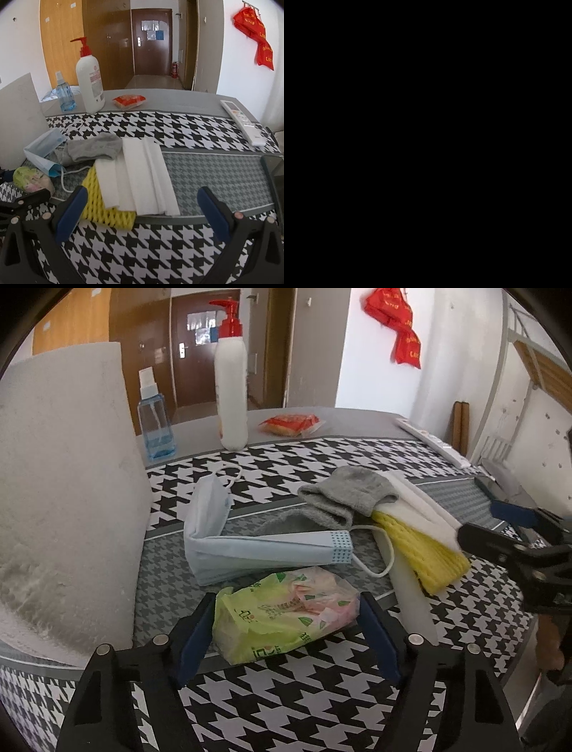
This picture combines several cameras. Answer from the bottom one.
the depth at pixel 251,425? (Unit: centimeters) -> 31.7 cm
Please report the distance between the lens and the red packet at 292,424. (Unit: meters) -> 0.283 m
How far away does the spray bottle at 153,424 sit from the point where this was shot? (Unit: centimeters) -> 21.3 cm
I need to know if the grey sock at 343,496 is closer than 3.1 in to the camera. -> no
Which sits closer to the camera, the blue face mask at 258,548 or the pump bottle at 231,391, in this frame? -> the blue face mask
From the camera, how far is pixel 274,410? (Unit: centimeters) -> 37.9 cm
